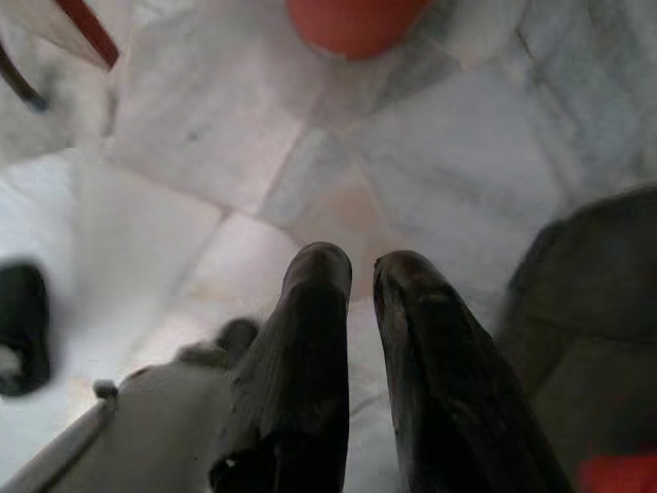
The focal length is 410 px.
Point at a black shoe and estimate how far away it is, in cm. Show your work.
Location: (24, 297)
Edges: (25, 263), (25, 393)
Apparent size = 393 − 263 = 130 px
Actual size ≈ 18.7 cm
Distance from the camera = focal length × actual size ÷ apparent size = 410 × 18.7 ÷ 130 = 59.0 cm
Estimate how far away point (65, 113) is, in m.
0.588
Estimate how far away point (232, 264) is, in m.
0.618
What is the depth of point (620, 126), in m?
0.682
